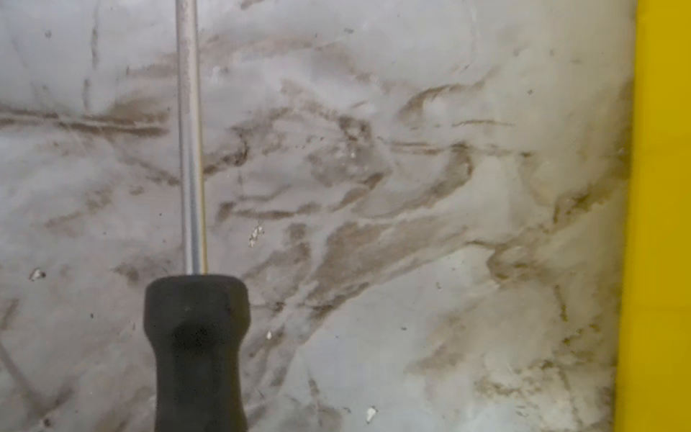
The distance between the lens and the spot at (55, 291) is 12 cm.
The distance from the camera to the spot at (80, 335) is 12 cm.
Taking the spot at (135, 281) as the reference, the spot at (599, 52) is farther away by 7 cm.
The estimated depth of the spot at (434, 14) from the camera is 17 cm.
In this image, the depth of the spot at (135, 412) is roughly 12 cm.
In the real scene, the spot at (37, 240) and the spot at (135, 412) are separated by 5 cm, point to point.
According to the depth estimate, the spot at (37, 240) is 12 cm from the camera.
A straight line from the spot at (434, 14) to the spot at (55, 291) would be 15 cm long.
